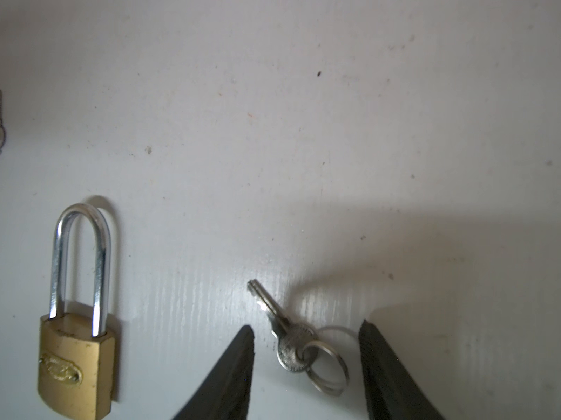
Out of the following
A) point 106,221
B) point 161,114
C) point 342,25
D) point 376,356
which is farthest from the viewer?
point 106,221

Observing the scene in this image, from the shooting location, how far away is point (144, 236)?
0.473 ft

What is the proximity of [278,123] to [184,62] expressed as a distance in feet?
0.212

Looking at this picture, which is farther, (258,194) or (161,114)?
(161,114)

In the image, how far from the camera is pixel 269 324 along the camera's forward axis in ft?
0.373

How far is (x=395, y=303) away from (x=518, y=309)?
0.040 meters

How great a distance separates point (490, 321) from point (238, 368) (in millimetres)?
87

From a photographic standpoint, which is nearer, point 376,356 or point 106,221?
point 376,356

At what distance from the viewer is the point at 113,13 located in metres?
0.151

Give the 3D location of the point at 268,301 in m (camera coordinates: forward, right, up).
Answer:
(0.113, -0.005, -0.040)

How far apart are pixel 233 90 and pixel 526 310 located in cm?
14.4

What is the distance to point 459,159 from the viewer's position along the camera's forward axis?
78mm

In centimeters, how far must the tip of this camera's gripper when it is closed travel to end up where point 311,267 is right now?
2.6

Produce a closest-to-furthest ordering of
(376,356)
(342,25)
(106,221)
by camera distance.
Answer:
(376,356), (342,25), (106,221)

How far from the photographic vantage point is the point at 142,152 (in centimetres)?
14.3

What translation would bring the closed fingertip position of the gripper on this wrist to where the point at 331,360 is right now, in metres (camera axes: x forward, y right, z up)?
(0.006, 0.012, -0.013)

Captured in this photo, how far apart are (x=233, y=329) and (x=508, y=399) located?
0.369 ft

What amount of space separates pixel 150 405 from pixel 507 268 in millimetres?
189

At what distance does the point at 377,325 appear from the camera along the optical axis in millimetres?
93

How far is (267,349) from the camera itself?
11.5 cm

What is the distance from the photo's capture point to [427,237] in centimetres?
8.4

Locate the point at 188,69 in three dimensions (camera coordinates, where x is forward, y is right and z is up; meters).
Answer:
(0.128, -0.047, 0.069)

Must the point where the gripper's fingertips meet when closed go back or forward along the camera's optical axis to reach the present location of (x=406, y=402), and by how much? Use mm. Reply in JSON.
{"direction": "back", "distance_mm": 38}

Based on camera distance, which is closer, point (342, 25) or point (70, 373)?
point (342, 25)

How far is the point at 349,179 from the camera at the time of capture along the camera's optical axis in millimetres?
95

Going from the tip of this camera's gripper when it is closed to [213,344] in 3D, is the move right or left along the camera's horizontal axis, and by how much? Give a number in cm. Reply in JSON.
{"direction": "left", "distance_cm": 4.4}

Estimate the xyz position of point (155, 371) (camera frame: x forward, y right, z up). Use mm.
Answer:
(145, -70, -85)
